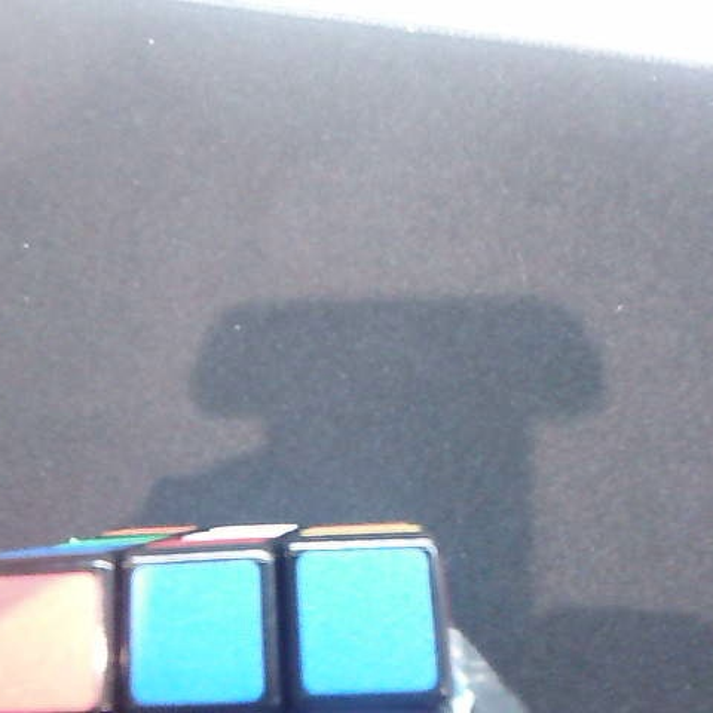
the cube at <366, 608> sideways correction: 2 cm to the right
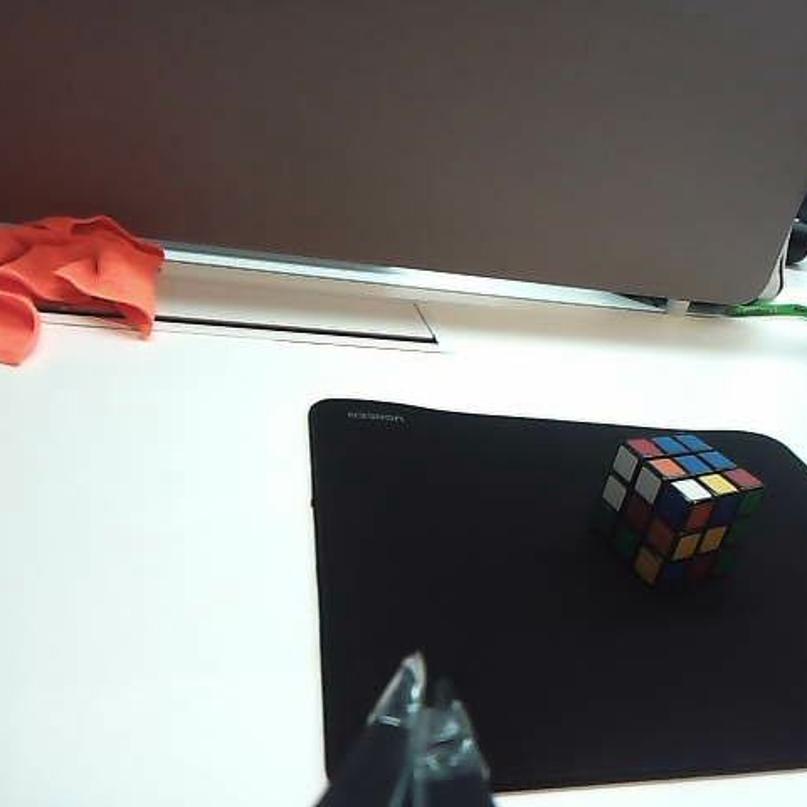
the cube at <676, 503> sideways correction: 10 cm to the right
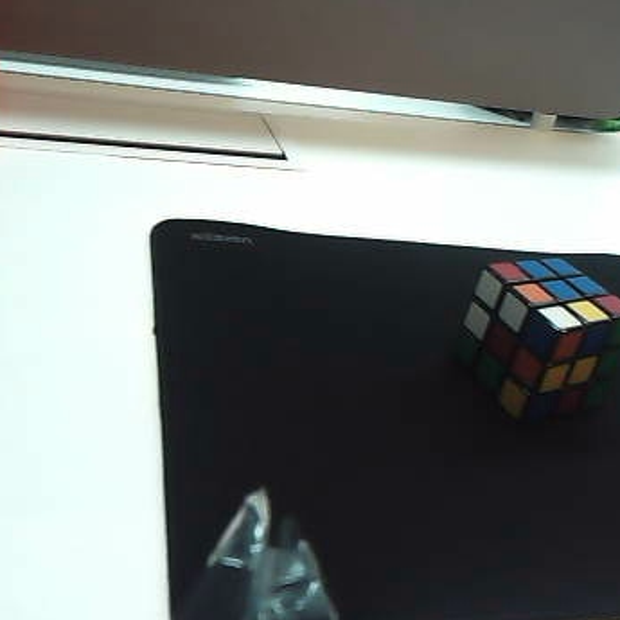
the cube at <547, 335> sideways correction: 10 cm to the right
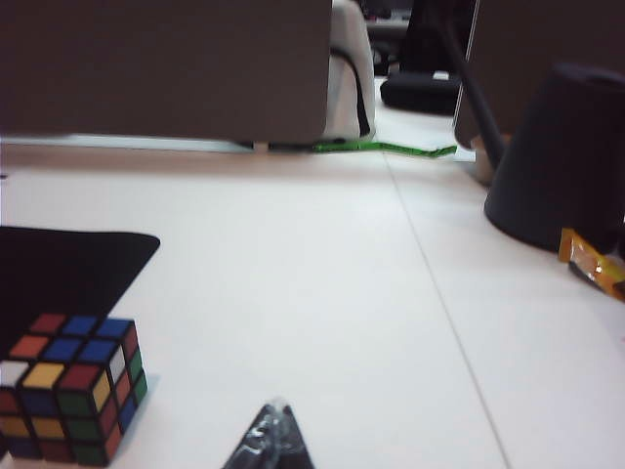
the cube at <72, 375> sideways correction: 12 cm to the left
